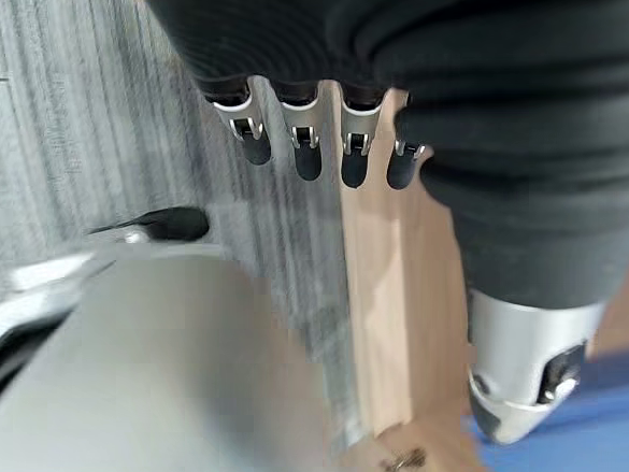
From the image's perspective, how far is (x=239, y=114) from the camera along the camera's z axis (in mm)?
146

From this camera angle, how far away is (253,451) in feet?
0.315

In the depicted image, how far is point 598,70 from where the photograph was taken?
4.3 centimetres

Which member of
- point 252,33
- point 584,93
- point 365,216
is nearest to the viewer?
point 584,93

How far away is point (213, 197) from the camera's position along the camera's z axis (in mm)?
611

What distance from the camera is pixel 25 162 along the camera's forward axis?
0.506 m

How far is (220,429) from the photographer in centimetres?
9.7

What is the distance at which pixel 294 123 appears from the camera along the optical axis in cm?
16.0

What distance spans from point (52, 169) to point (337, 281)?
522mm

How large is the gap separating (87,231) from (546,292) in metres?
0.621

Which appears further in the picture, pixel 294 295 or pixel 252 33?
pixel 294 295

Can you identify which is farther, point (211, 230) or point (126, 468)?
point (211, 230)

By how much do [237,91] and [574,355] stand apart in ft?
0.412

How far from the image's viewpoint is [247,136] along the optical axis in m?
0.158

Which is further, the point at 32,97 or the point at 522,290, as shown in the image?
the point at 32,97

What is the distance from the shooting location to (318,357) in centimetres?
72.9

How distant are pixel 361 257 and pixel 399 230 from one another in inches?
4.22

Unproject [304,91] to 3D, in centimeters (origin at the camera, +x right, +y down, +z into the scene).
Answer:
(-0.3, -5.4, 13.2)

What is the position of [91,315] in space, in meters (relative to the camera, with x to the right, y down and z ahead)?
(-0.082, 0.030, 0.127)

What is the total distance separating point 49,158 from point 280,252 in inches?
14.89

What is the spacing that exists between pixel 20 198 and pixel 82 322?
1.684 feet

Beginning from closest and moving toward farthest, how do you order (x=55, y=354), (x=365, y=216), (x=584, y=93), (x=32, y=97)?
(x=584, y=93) < (x=55, y=354) < (x=32, y=97) < (x=365, y=216)

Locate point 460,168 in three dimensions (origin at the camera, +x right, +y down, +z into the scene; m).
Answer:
(0.027, -0.012, 0.061)
